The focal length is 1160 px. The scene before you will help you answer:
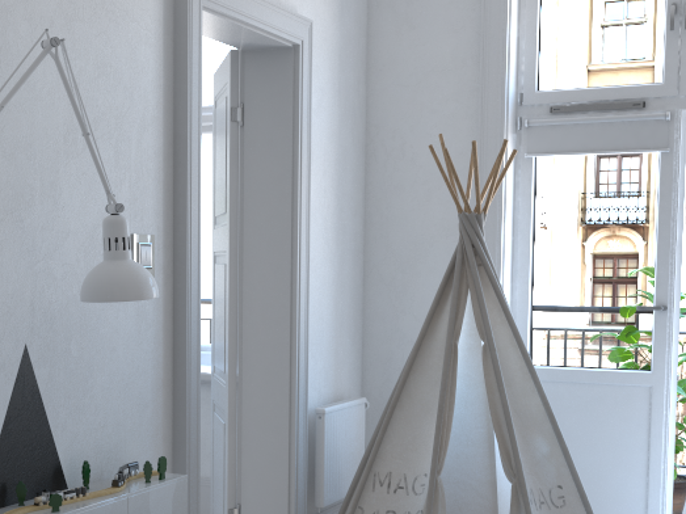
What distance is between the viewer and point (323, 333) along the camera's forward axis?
476cm

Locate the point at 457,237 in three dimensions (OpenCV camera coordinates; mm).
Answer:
(476, -76, 5024)

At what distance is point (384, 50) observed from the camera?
16.9 ft

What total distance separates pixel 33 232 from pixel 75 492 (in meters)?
0.68

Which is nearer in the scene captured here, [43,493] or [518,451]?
[43,493]

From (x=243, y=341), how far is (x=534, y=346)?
131cm

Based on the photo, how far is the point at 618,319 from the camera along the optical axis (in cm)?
491

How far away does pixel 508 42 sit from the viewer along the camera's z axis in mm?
4943

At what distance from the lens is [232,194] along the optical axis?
14.7 feet

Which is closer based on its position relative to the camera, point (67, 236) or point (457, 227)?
point (67, 236)

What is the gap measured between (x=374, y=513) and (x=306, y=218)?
1145 mm

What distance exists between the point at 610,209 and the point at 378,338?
1.10 meters

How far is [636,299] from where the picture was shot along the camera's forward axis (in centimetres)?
488

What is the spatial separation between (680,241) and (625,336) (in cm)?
43

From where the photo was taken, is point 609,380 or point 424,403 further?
point 609,380

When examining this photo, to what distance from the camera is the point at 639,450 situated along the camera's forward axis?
4853 mm

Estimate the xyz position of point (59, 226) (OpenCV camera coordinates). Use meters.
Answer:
(-0.76, -0.08, 3.08)

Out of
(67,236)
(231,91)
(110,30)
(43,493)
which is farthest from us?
(231,91)

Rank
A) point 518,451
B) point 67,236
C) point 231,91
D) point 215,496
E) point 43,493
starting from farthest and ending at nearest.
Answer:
point 215,496 → point 231,91 → point 518,451 → point 67,236 → point 43,493

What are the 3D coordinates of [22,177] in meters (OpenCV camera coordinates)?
(-0.81, -0.20, 2.93)

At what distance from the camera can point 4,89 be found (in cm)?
286

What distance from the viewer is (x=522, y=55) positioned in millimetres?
5063

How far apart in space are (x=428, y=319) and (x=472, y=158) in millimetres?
643
